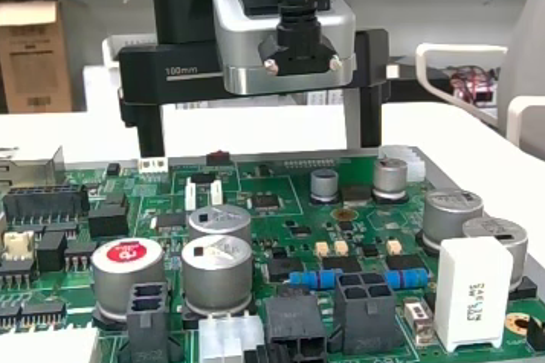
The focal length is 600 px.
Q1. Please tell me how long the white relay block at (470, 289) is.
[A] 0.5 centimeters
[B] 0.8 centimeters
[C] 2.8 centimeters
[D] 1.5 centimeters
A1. [C] 2.8 centimeters

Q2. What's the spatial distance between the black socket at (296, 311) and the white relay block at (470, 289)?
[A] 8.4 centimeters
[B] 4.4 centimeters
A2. [B] 4.4 centimeters

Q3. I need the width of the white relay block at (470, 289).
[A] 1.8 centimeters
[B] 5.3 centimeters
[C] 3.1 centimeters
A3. [A] 1.8 centimeters

